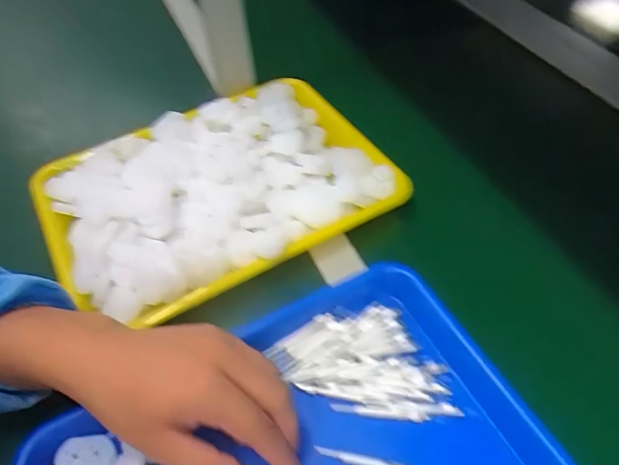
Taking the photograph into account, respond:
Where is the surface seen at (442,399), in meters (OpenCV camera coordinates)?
(0.099, 0.125, 0.351)

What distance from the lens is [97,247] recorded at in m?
0.42

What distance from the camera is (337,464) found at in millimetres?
328

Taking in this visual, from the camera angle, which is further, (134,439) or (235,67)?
(235,67)

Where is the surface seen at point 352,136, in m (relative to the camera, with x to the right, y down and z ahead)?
(0.047, -0.106, 0.518)

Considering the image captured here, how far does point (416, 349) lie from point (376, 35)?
2.325 ft

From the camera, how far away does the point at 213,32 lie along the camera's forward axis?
22.15 inches

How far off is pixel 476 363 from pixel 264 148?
0.980ft

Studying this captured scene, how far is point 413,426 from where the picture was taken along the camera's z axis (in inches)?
13.40

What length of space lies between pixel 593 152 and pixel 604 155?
0.01 m

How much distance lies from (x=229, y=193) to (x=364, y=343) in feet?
0.62

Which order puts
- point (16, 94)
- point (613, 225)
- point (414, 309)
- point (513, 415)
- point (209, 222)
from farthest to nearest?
point (613, 225) → point (16, 94) → point (209, 222) → point (414, 309) → point (513, 415)

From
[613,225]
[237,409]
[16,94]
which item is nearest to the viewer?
[237,409]

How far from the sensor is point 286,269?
0.42 m

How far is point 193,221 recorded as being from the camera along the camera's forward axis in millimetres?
439

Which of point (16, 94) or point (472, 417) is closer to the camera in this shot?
point (472, 417)

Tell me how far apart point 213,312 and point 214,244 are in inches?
2.61

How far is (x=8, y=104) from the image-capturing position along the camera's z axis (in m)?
0.59

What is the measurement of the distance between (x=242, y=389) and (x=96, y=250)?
0.21 metres

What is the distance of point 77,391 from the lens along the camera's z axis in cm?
30.0

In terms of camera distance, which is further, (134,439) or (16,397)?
(16,397)

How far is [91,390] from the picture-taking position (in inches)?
11.64

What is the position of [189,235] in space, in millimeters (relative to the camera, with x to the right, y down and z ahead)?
(-110, 2, 429)
